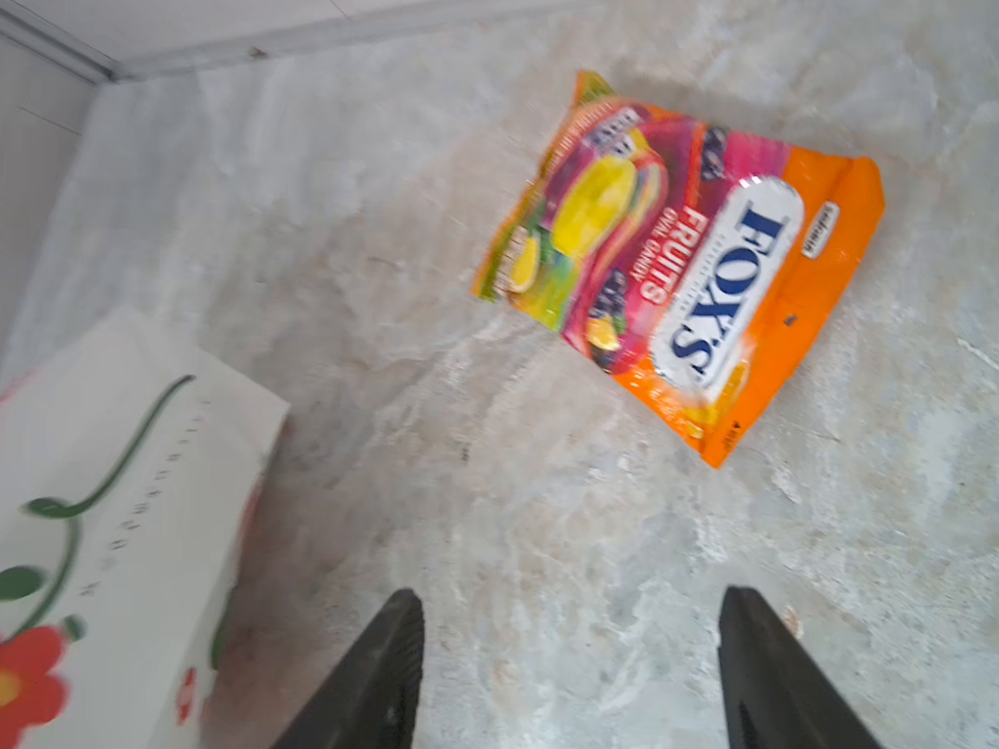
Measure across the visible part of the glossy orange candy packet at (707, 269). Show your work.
Physical size ≈ 15.6 cm
Opposite edges: (533, 180), (820, 327)
Size in pixels = √((820 - 533)² + (327 - 180)²) = 322 px
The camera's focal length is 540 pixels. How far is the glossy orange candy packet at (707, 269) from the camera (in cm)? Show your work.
Distance = focal length × physical size / size in pixels = 540 × 15.6 / 322 = 26.2 cm
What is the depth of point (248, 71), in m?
0.49
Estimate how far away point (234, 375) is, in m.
0.35
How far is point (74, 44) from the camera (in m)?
0.62
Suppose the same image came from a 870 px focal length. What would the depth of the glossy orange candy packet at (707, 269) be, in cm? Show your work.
Distance = focal length × physical size / size in pixels = 870 × 15.6 / 322 = 42.1 cm
